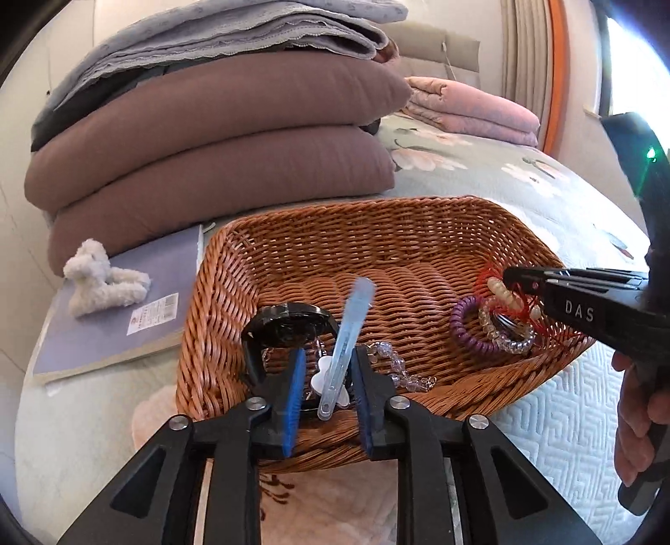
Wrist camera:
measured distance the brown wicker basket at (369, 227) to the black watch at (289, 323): 13 cm
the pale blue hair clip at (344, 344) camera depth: 12 cm
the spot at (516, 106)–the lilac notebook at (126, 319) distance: 145 cm
